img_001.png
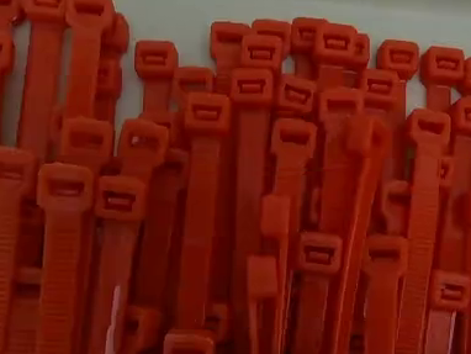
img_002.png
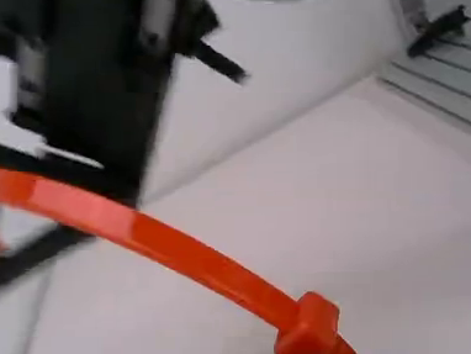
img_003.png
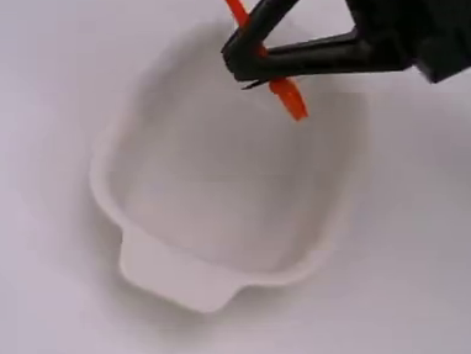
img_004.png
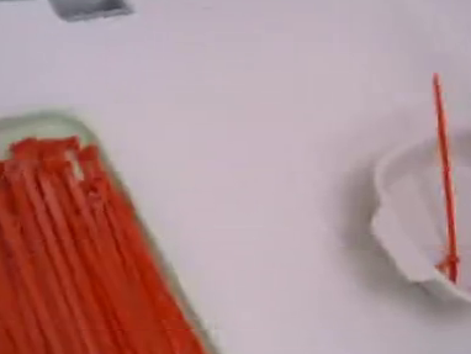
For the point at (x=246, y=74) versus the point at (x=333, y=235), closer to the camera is the point at (x=333, y=235).
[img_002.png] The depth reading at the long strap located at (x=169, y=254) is 7 cm.
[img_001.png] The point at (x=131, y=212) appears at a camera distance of 9 cm.
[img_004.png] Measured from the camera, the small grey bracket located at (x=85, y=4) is 44 cm away.
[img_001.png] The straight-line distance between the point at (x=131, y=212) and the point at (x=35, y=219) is 2 cm.
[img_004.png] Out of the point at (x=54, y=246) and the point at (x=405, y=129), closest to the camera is the point at (x=54, y=246).
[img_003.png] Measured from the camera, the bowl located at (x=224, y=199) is 31 cm away.
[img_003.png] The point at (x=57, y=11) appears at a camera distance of 38 cm.
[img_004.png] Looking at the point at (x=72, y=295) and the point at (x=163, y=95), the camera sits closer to the point at (x=72, y=295).
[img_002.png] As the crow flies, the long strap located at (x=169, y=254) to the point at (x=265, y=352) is 43 cm.
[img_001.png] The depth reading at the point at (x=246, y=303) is 9 cm.
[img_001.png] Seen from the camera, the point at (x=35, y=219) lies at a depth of 9 cm.
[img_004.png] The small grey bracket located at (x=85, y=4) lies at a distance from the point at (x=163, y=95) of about 12 cm.
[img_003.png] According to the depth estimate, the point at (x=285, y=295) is 28 cm from the camera.
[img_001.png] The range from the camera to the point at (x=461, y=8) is 12 cm.
